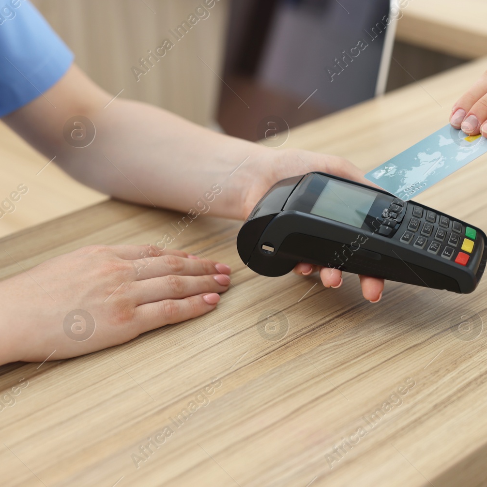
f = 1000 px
Along the camera's viewing axis, the payment terminal @ (360, 235) is 58 cm out.
